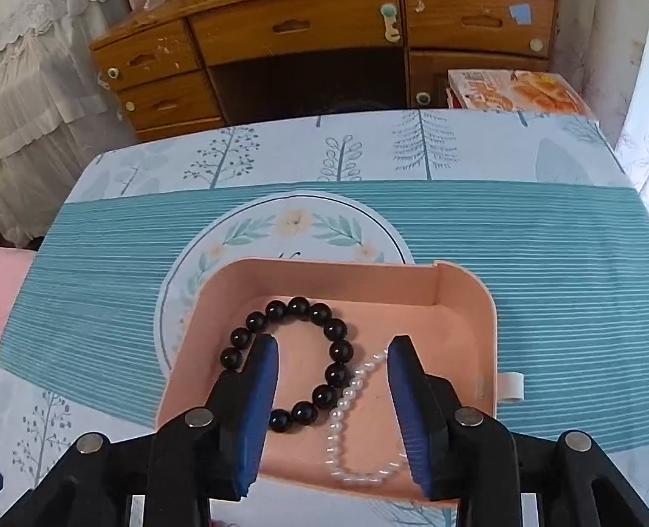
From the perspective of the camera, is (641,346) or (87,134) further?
(87,134)

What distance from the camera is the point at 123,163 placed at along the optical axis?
42.8 centimetres

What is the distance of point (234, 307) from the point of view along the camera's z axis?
244 mm

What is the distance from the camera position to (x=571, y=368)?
196 millimetres

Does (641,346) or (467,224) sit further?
(467,224)

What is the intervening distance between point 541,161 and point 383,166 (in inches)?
6.08

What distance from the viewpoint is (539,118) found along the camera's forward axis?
1.112ft

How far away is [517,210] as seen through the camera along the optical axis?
0.901 ft

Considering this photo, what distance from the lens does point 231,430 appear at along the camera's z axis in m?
0.078

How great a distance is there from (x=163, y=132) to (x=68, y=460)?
3.745ft

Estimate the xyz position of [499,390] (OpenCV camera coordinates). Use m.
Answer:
(0.092, 0.068, 0.175)

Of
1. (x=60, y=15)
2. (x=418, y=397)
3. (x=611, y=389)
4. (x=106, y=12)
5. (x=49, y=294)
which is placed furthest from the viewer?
(x=106, y=12)

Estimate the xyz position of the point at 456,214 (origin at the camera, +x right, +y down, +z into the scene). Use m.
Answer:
(0.105, -0.039, 0.284)

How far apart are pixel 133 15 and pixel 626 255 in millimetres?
1252

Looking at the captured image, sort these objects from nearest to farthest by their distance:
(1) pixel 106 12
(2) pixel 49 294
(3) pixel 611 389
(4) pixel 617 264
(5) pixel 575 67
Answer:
(3) pixel 611 389 → (4) pixel 617 264 → (2) pixel 49 294 → (5) pixel 575 67 → (1) pixel 106 12

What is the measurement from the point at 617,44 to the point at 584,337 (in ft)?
1.972

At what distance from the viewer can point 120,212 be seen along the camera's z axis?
367mm

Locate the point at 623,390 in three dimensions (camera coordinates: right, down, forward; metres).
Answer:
(0.195, 0.085, 0.176)

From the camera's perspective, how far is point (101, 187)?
406mm

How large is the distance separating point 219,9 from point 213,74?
0.190 metres

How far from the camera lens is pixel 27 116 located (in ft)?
2.823

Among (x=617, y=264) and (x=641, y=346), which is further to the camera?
(x=617, y=264)

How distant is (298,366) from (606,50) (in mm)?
753
